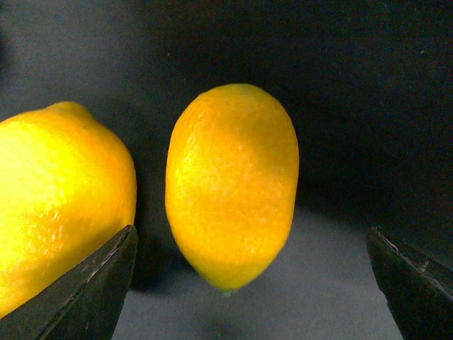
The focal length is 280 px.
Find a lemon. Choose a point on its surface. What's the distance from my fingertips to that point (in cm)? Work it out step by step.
Where the fingertips would meet: pixel (248, 236), depth ~ 10.0 cm
Lemon: pixel (232, 184), depth ~ 9.4 cm
Ahead = object depth - fingertip depth = 9.4 - 10.0 = -0.6 cm
Right of the fingertips ~ -0.6 cm
Down from the fingertips ~ -1.9 cm
Total distance = sqrt(ahead**2 + right**2 + down**2) = sqrt((-0.6)**2 + (-0.6)**2 + (-1.9)**2) = 2.1 cm
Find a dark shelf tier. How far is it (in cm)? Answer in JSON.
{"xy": [354, 85], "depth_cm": 14.5}
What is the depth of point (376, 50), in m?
0.147
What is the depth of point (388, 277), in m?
0.087
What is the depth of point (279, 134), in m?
0.102
